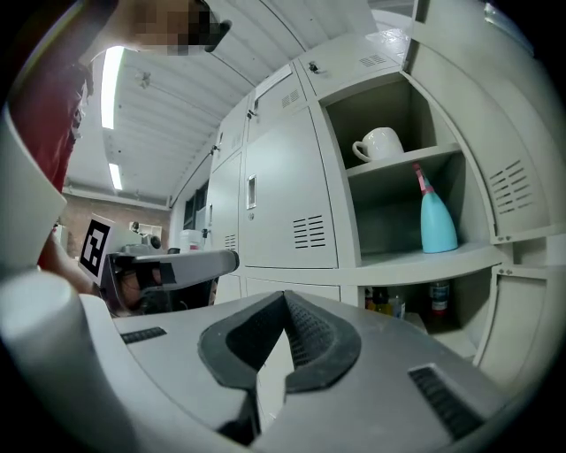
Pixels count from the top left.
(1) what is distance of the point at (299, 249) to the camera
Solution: approximately 27.3 centimetres
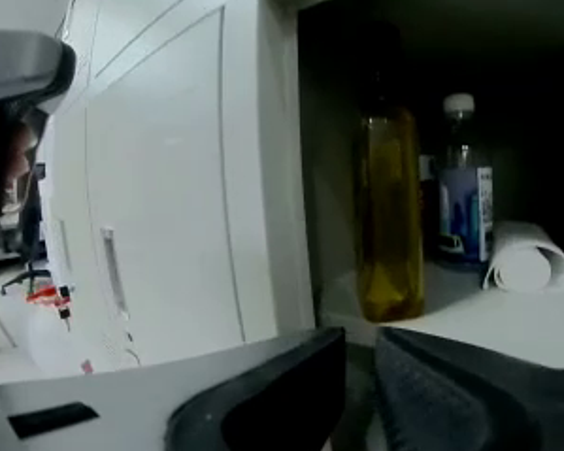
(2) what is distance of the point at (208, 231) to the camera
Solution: approximately 18.6 centimetres
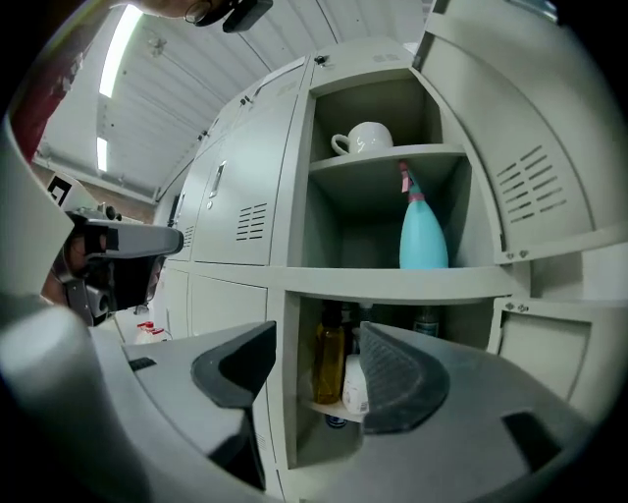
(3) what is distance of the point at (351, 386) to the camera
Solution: approximately 18.2 centimetres
